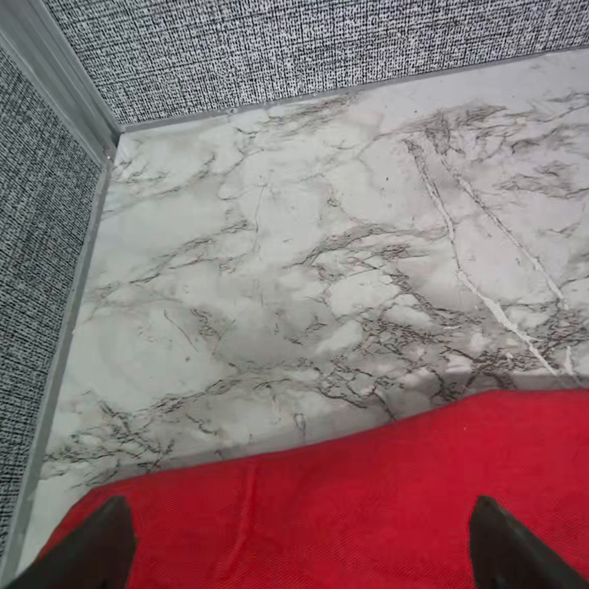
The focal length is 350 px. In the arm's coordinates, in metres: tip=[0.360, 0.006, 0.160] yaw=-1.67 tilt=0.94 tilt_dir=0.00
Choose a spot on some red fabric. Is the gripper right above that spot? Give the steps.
Red fabric: at (328, 530)
Spot straight below the gripper: (320, 506)
Offset right in the picture ≈ 0.004 m
Offset up in the picture ≈ -0.012 m
Picture right, in the arm's axes = (cos(yaw), sin(yaw)) = (cos(-1.67), sin(-1.67)) = (-0.099, -0.995)
Picture up, in the arm's axes = (-sin(yaw), cos(yaw)) = (0.995, -0.099)
Move = offset right × picture right + offset up × picture up = 0.004 × (-0.099, -0.995) + (-0.012) × (0.995, -0.099) = (-0.012, -0.003) m
New position = tip + move = (0.360, 0.006) + (-0.012, -0.003) = (0.348, 0.003) m
Distance to move = √((-0.012)² + (-0.003)²) = 0.012 m
Lined up (within 0.02 m)? 0.012 < 0.02, so yes
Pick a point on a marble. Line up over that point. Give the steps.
Marble: at (359, 256)
Spot straight below the gripper: (320, 506)
Offset right in the picture ≈ 0.039 m
Offset up in the picture ≈ 0.182 m
Picture right, in the arm's axes = (cos(yaw), sin(yaw)) = (cos(-1.67), sin(-1.67)) = (-0.099, -0.995)
Picture up, in the arm's axes = (-sin(yaw), cos(yaw)) = (0.995, -0.099)
Move = offset right × picture right + offset up × picture up = 0.039 × (-0.099, -0.995) + 0.182 × (0.995, -0.099) = (0.177, -0.057) m
New position = tip + move = (0.360, 0.006) + (0.177, -0.057) = (0.537, -0.051) m
Distance to move = √(0.177² + (-0.057)²) = 0.186 m
Lined up before moving (within 0.02 m)? 0.186 ≥ 0.02, so no
